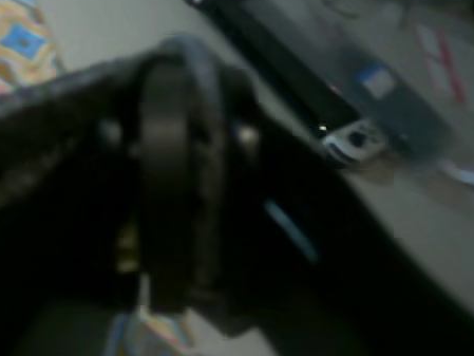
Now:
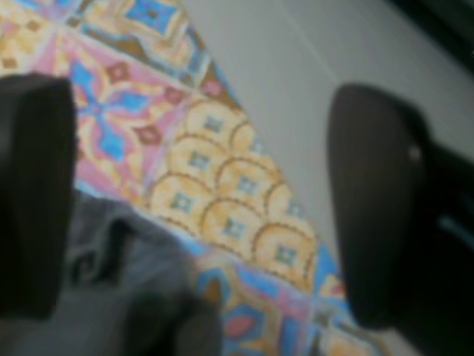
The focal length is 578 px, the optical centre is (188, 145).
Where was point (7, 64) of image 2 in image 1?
out of view
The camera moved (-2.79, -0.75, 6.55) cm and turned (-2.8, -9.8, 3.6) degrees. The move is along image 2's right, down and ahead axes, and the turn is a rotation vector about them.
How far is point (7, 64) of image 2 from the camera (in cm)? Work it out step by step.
Match in image 1: out of view, so can't triangulate
Depth ≈ 28.7 cm
